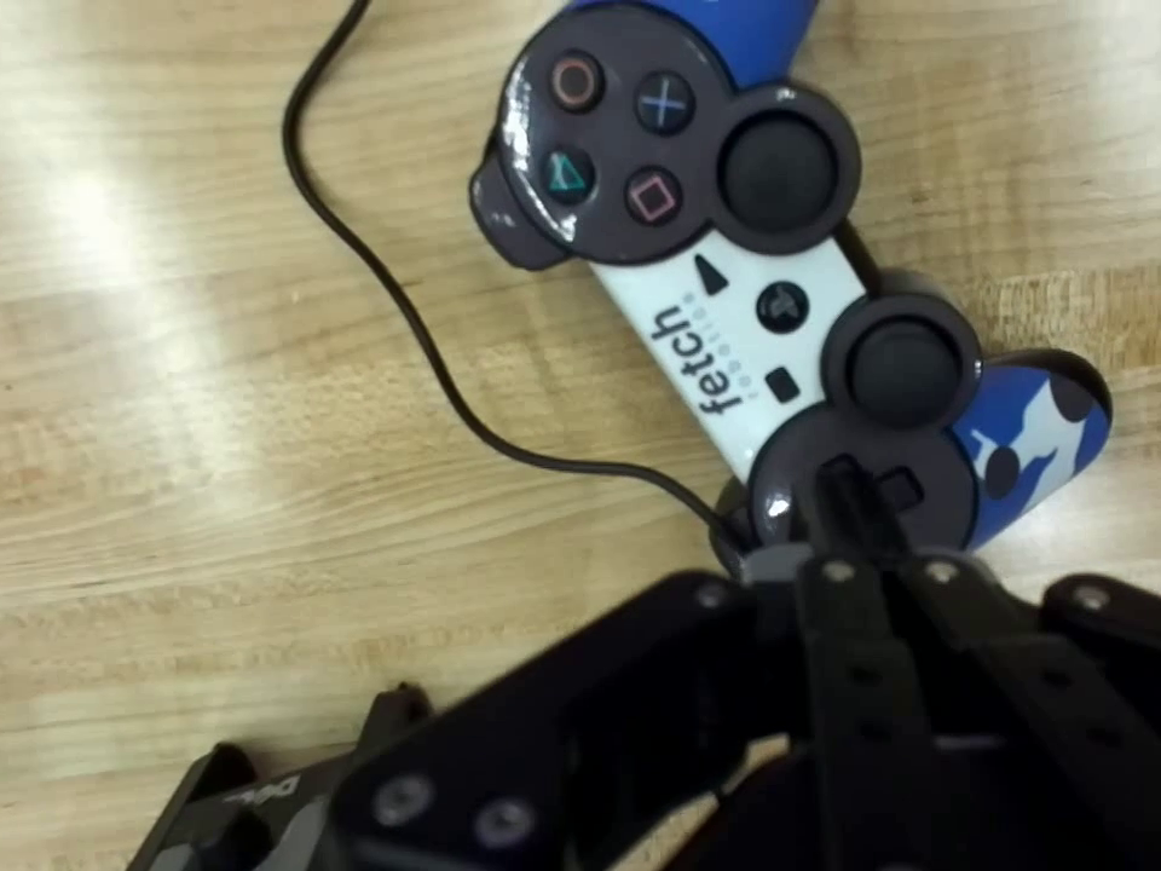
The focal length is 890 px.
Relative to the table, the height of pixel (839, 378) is 5.0 centimeters.
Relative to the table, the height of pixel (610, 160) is 4.5 centimeters.
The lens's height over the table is 22.2 centimeters.
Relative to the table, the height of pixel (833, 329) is 4.8 centimeters.
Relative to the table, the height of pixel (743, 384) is 4.3 centimeters.
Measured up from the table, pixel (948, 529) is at 5.2 centimeters.
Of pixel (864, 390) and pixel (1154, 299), pixel (1154, 299) is lower.
